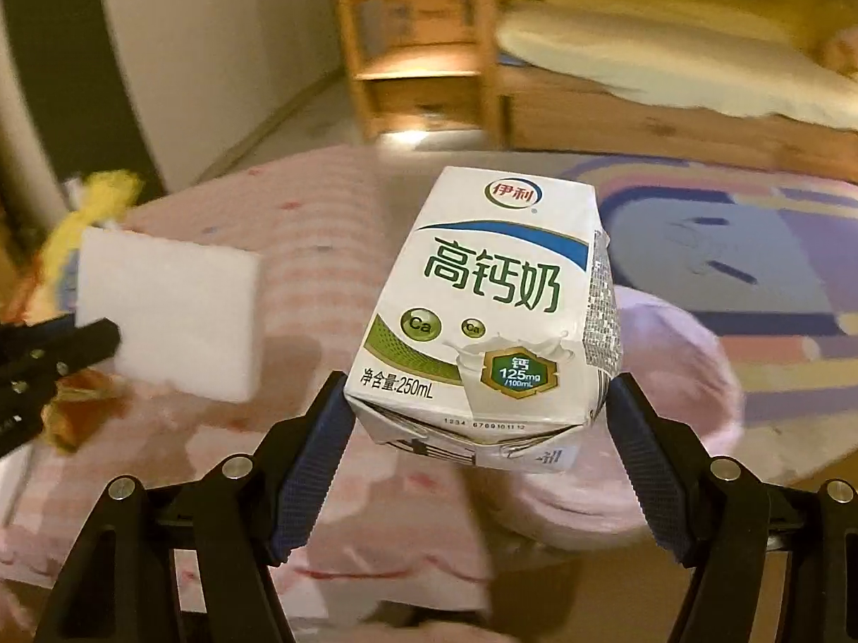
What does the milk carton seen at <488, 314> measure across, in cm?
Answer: 7.4 centimeters
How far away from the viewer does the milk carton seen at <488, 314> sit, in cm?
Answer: 12.8 centimeters
